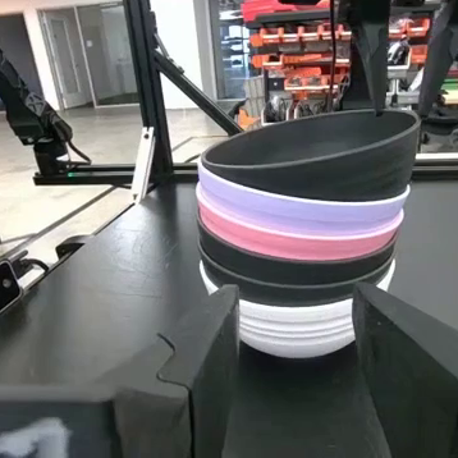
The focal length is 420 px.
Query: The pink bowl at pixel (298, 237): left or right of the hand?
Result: Right.
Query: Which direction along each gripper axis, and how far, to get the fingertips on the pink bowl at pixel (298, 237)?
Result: 1.5 cm right; 3.3 cm down; 13.0 cm forward.
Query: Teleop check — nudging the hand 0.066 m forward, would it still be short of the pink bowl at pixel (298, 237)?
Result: Yes.
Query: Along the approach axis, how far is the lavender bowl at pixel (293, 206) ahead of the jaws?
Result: 12.8 cm.
